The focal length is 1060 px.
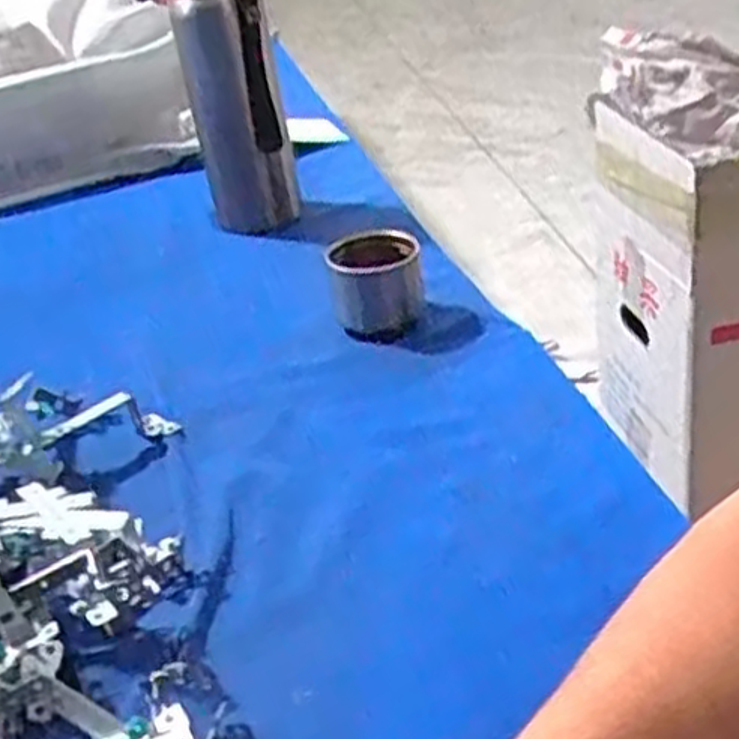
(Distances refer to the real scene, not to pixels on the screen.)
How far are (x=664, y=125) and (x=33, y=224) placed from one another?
74.1 centimetres

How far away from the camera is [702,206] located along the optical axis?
106.7cm

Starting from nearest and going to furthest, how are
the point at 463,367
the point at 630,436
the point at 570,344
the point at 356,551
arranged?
the point at 356,551
the point at 463,367
the point at 630,436
the point at 570,344

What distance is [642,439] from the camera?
1.33 m

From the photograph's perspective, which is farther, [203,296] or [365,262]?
[203,296]

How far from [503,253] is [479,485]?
161.5cm

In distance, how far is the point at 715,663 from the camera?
36.4 cm

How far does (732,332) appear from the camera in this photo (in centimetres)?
114.3

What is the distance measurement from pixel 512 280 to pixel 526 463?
152.1 cm

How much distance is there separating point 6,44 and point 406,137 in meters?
1.96

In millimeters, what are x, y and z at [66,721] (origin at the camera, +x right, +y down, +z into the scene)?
(-128, 149, 447)

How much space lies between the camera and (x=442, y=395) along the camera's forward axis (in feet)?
2.11

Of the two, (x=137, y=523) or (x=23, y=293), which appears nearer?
(x=137, y=523)

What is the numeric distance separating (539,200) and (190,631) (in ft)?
7.13

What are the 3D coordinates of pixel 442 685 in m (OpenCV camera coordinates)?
(0.032, 0.141, 0.467)

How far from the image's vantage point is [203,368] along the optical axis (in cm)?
74.2

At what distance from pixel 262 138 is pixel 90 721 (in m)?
0.59

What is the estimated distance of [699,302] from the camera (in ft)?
3.65

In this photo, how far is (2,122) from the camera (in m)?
0.99

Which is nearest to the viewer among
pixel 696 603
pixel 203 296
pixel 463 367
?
pixel 696 603

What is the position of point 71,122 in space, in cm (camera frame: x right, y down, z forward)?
(-28.6, -23.7, 104.3)

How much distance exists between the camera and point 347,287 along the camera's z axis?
693 mm

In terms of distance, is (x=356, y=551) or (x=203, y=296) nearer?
(x=356, y=551)
